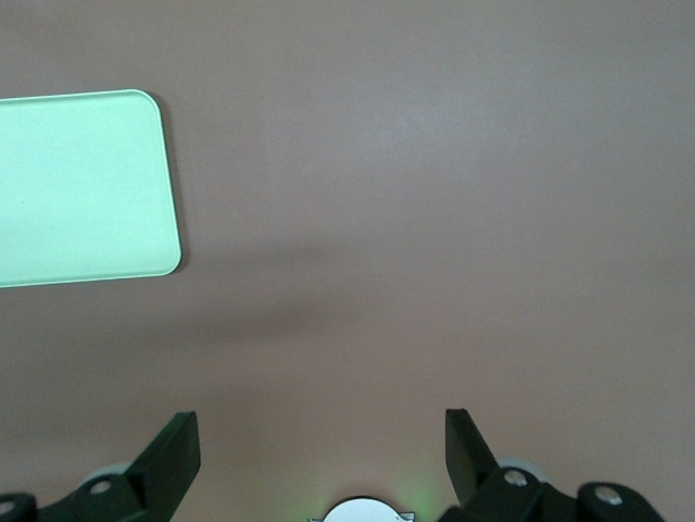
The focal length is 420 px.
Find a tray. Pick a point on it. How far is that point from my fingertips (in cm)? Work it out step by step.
Where the fingertips would meet: at (322, 416), depth: about 16.4 cm
Tray: at (88, 214), depth: about 61.6 cm
Ahead = object depth - fingertip depth = 61.6 - 16.4 = 45.2 cm
Right of the fingertips: about -37.6 cm
Down from the fingertips: about -13.1 cm
Total distance = sqrt(ahead^2 + right^2 + down^2) = sqrt(45.2^2 + (-37.6)^2 + (-13.1)^2) = 60.2 cm
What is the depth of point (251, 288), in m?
0.644
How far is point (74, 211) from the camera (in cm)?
61.5
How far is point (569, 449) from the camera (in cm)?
69.9
